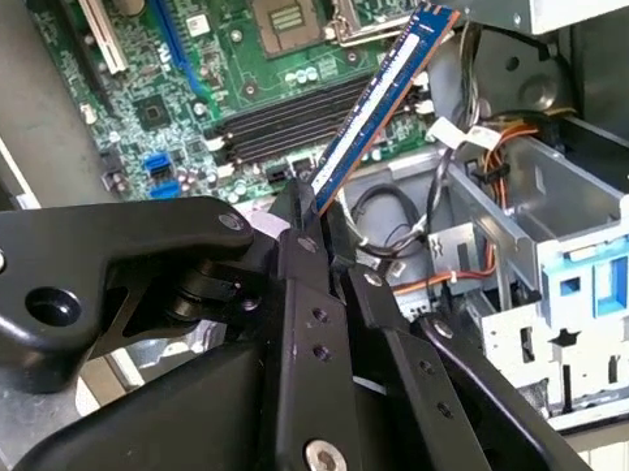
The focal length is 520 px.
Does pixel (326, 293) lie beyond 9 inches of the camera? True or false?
false
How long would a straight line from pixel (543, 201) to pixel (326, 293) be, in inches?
11.9
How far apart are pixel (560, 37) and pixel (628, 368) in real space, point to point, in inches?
9.1
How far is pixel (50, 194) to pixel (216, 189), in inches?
5.8
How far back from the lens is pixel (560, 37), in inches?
14.9
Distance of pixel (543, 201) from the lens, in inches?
14.3
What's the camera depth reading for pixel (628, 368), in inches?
12.8
